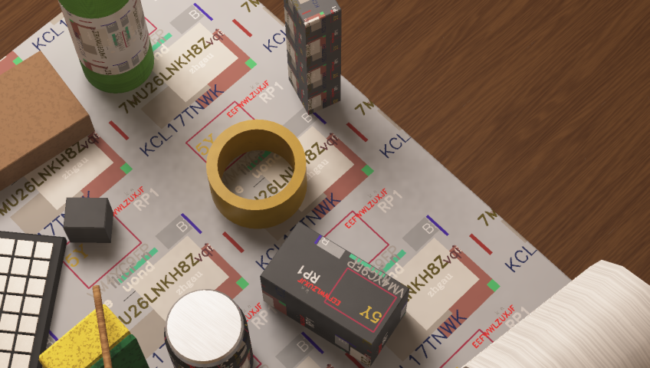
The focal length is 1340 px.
The range from the camera to the jar near (208, 332) is 1.17 m.
The camera sees the box near (314, 51) at a depth of 1.27 m.
Between the box near (314, 51) and the jar near (208, 332), the distance is 0.29 m.
The camera's distance to the surface at (570, 90) comes out to 2.45 m.
The nearer to the camera, of the surface at (17, 235) and the surface at (56, 2), is the surface at (17, 235).
